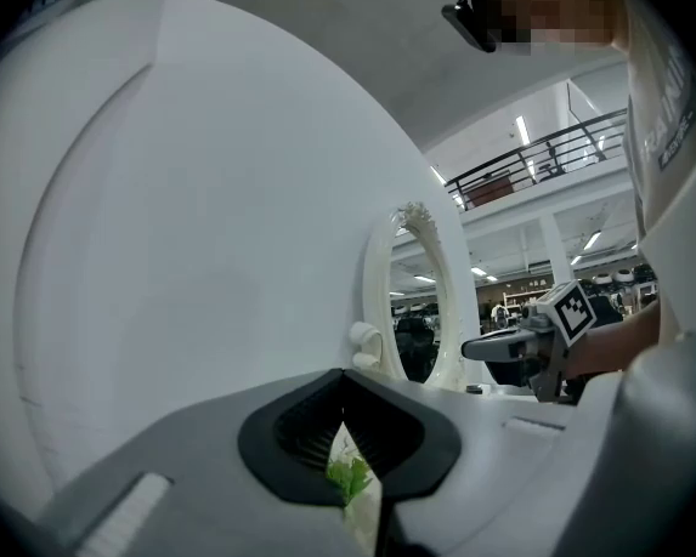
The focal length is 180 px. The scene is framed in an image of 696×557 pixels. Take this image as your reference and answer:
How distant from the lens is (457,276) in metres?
0.990

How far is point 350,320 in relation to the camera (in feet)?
1.455

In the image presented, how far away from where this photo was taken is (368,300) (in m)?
0.442

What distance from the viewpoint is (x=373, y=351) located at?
39.7cm

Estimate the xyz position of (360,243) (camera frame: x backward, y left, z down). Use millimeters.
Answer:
(-519, -35, -101)

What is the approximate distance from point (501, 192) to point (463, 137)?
1.562 m

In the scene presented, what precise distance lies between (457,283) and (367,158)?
2.651 ft

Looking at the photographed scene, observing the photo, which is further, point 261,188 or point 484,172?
point 484,172

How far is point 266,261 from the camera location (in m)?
0.348

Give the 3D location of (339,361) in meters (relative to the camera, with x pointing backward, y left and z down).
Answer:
(-0.402, 0.019, 0.192)

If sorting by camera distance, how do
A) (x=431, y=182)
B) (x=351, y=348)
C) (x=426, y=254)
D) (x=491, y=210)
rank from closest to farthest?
1. (x=351, y=348)
2. (x=426, y=254)
3. (x=431, y=182)
4. (x=491, y=210)

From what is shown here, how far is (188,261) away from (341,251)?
0.340 meters

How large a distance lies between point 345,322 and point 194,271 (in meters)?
0.334

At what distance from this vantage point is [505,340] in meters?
0.192

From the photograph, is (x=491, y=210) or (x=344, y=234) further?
(x=491, y=210)

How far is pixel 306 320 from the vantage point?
37.6 centimetres

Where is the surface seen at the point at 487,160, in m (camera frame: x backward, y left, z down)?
(-3.487, -3.499, -2.958)

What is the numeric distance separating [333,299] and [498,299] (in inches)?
261.55

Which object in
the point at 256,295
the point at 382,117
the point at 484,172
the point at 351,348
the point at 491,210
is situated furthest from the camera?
the point at 484,172

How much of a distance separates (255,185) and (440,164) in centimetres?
520.8

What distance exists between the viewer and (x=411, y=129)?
3.482 metres

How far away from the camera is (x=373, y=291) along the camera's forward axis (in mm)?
442

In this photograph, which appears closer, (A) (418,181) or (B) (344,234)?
(B) (344,234)
